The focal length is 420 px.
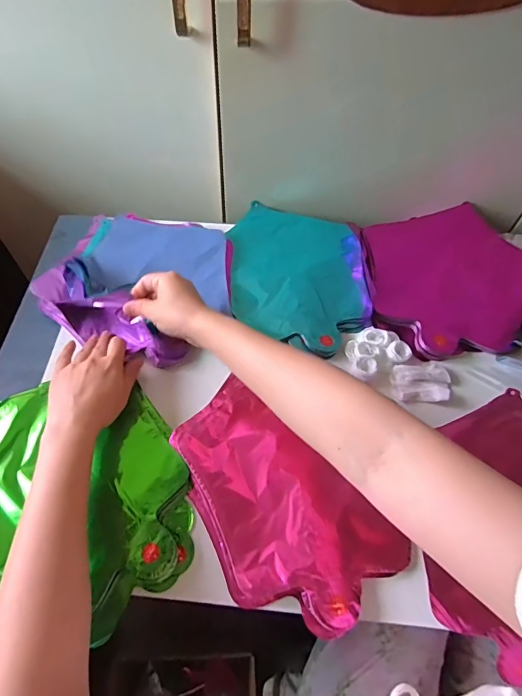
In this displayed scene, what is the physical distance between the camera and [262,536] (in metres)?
0.401

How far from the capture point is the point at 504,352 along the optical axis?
0.535m

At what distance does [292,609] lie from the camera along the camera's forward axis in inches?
15.19

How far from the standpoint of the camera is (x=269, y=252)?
1.948 feet

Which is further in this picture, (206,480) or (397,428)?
(206,480)

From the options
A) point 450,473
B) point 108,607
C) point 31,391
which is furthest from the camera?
point 31,391

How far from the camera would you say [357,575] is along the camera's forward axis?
15.45 inches

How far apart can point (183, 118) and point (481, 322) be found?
0.535 meters

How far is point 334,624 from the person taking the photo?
370 millimetres

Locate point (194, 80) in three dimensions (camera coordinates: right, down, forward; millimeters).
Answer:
(-101, -404, 618)

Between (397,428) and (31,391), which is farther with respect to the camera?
(31,391)

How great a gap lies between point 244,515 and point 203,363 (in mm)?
182

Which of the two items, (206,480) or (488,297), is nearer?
(206,480)

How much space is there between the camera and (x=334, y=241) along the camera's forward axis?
61.3cm

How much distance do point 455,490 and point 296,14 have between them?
18.88 inches

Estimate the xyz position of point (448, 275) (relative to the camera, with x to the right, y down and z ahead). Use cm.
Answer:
(24.7, -9.7, 57.1)

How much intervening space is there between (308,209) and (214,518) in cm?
47.8

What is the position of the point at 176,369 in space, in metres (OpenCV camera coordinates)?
(-0.105, 0.026, 0.508)

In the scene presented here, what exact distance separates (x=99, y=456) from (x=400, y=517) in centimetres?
29.4

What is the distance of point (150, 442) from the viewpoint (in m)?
0.450

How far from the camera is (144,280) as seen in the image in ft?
1.542

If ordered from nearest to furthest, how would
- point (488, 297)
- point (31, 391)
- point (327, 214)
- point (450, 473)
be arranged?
point (450, 473)
point (31, 391)
point (488, 297)
point (327, 214)

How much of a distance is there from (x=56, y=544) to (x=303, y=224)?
1.655 feet
